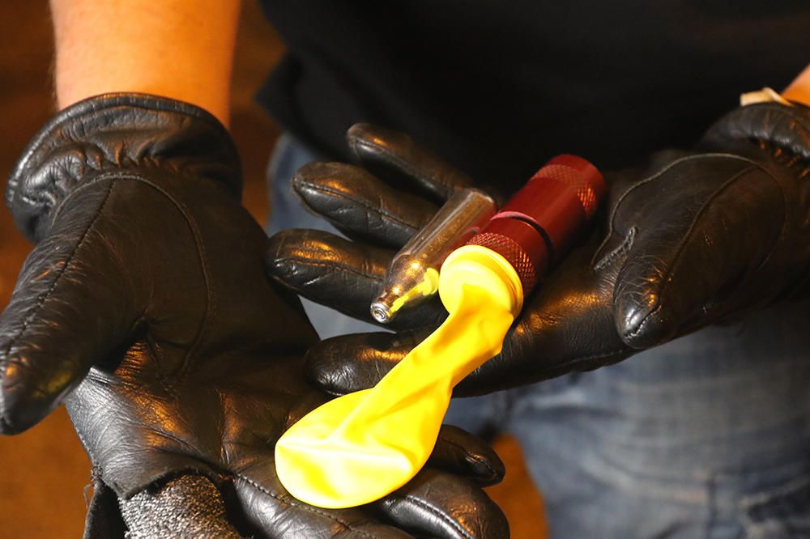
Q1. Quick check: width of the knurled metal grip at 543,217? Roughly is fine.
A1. 3 centimetres

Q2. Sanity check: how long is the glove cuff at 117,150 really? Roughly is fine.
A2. 10 centimetres

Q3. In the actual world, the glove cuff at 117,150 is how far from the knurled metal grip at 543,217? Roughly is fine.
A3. 19 centimetres

